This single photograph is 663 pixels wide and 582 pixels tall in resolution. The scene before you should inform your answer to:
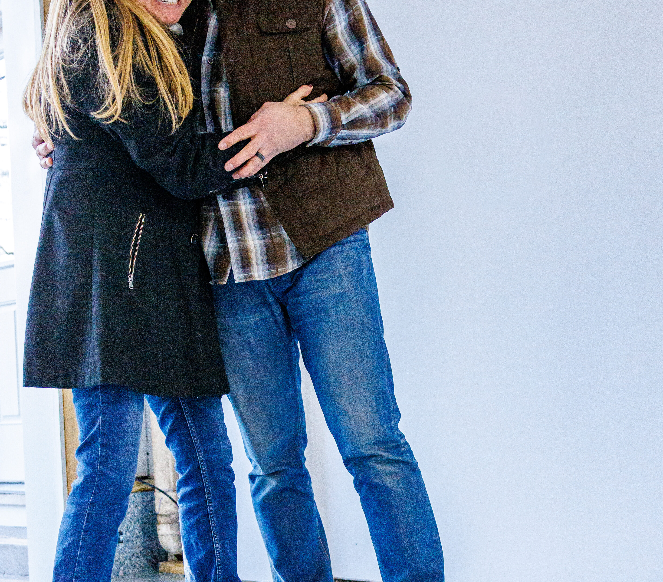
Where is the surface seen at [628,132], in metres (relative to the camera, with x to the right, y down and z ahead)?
(0.66, -0.35, 2.20)

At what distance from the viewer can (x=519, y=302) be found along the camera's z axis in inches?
93.2

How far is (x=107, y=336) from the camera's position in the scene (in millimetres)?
1622

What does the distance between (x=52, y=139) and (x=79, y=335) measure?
337mm

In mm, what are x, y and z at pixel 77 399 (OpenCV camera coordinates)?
(-431, 184, 1690)

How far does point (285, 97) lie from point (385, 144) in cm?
89

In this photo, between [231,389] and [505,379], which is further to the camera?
[505,379]

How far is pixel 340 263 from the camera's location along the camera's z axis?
1752 millimetres

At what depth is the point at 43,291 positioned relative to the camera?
5.47ft

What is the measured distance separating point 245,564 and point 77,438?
0.69 meters

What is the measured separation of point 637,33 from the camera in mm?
2196

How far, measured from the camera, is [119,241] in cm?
166

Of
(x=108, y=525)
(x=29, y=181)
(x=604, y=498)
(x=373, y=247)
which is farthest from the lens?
(x=29, y=181)

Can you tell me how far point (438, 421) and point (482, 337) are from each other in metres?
0.25

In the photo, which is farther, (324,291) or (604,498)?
(604,498)

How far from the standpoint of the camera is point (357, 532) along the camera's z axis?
8.70ft

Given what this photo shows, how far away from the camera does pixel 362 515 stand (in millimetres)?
2665

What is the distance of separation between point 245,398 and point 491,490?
2.75ft

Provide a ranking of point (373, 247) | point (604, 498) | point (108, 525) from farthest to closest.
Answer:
1. point (373, 247)
2. point (604, 498)
3. point (108, 525)

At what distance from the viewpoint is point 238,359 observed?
182 cm

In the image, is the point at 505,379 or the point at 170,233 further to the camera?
the point at 505,379

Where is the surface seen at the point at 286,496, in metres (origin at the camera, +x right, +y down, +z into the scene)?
(-0.09, 0.39, 1.87)

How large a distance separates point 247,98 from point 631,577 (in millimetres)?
1325
